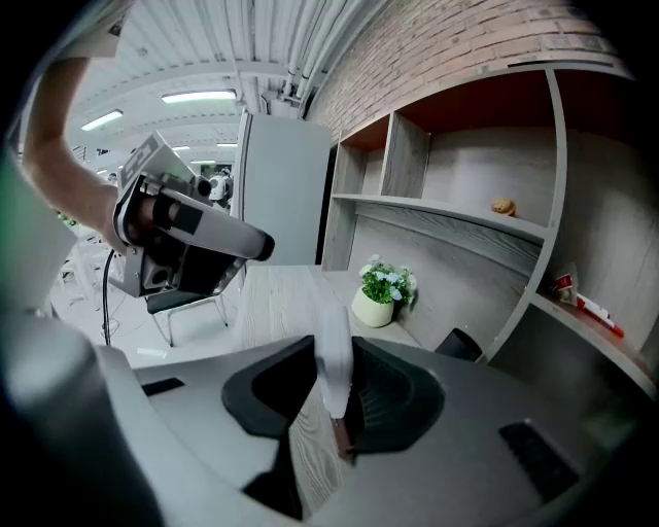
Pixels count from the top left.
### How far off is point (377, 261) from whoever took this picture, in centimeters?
43

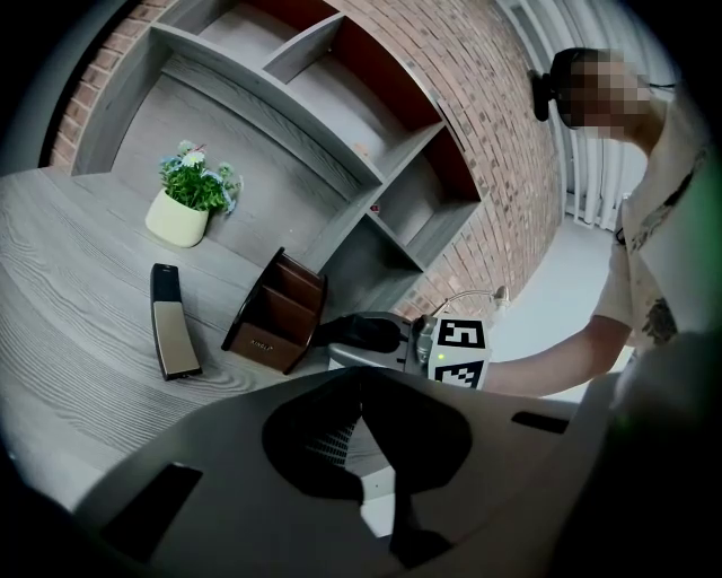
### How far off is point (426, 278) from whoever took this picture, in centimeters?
68

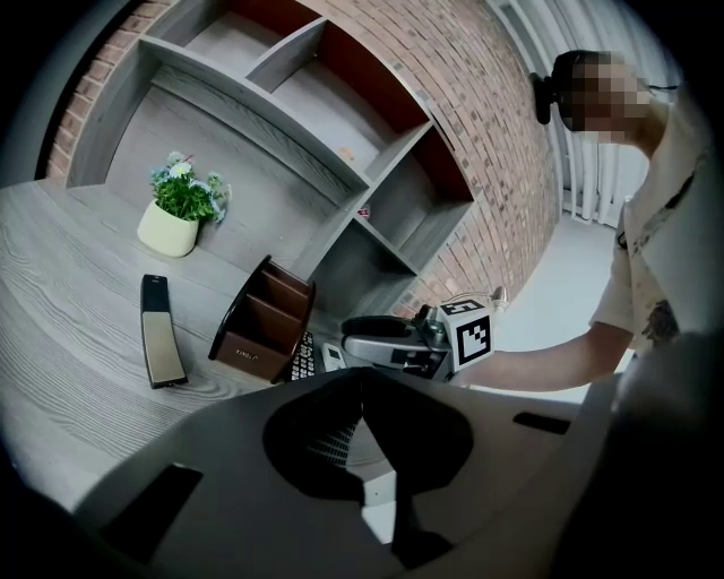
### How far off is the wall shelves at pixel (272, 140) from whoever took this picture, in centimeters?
27

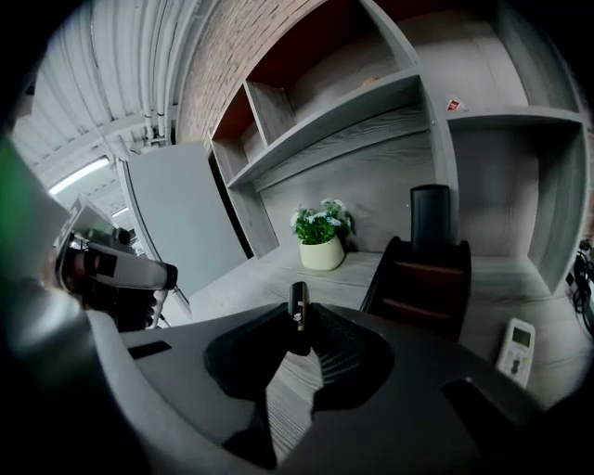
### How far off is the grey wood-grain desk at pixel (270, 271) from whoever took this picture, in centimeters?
47

